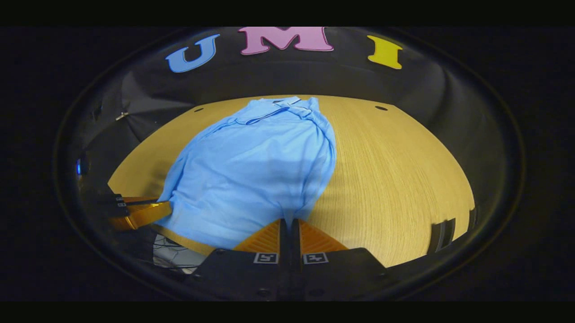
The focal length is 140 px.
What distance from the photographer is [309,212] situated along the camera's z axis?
6.56 inches

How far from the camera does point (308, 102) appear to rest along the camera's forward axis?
440mm

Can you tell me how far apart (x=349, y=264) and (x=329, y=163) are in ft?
0.62

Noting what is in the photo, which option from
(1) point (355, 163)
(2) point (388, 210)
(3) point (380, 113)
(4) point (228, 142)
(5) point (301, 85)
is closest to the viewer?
(2) point (388, 210)

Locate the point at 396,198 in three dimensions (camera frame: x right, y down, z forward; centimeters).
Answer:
(17.2, 4.8, 15.5)

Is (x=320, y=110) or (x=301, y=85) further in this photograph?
(x=301, y=85)

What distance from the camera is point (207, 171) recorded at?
0.23 m

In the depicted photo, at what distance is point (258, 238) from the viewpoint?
0.10m

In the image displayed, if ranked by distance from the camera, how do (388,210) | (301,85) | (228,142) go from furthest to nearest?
1. (301,85)
2. (228,142)
3. (388,210)

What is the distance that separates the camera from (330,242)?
0.09 m

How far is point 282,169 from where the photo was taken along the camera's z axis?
0.22 metres

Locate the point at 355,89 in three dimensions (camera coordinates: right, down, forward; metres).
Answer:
(0.331, -0.458, 0.468)

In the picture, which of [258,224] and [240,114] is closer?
[258,224]

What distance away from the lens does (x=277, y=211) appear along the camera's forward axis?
0.17 m

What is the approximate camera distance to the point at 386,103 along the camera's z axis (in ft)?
1.55

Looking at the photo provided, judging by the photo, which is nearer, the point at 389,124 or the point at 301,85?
the point at 389,124

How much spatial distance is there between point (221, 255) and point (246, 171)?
17.3 centimetres

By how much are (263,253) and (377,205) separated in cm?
16.7

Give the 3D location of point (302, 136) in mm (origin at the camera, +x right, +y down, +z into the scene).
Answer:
(30, -87, 282)

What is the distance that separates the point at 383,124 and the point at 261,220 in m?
0.45

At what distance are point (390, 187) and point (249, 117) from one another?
418 mm

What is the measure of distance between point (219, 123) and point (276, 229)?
41.2 centimetres

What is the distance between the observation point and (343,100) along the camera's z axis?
0.48 meters
